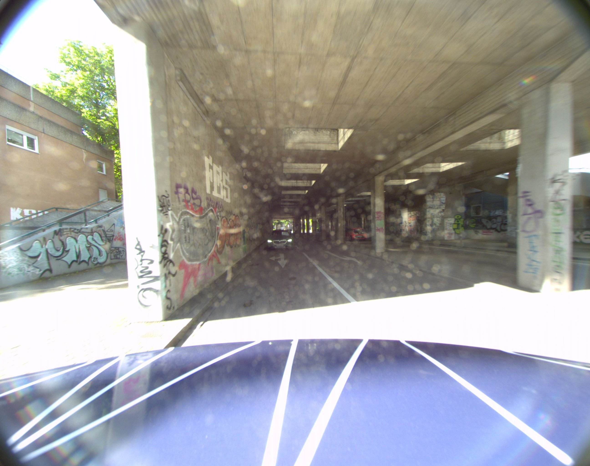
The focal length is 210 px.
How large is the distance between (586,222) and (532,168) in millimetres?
13493

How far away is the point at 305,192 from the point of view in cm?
1796

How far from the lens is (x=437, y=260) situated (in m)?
9.56

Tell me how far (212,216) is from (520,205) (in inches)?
296

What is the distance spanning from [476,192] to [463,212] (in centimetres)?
203

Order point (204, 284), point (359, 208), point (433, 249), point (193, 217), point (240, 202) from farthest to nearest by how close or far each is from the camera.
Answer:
1. point (359, 208)
2. point (433, 249)
3. point (240, 202)
4. point (204, 284)
5. point (193, 217)

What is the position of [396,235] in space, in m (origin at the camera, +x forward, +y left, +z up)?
(24.04, -11.62, -0.05)

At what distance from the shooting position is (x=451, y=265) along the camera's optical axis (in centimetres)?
826

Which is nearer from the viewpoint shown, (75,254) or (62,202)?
(75,254)

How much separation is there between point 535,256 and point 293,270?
6.57 metres

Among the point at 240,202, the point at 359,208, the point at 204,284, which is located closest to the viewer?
the point at 204,284

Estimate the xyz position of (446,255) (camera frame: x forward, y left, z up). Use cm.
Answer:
(1103, -802, -110)

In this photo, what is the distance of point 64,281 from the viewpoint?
6.73 metres

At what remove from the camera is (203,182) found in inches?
227

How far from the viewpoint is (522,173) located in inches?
169

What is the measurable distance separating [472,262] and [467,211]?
13280 millimetres

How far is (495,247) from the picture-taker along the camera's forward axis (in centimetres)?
1344

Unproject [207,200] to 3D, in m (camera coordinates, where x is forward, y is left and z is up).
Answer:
(6.00, 2.57, 1.00)

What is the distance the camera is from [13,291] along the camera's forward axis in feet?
18.8

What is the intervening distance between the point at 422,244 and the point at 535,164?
15242mm

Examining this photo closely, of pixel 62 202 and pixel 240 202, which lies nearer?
pixel 240 202

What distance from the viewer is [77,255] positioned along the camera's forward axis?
7520mm

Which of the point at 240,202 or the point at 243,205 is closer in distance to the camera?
the point at 240,202
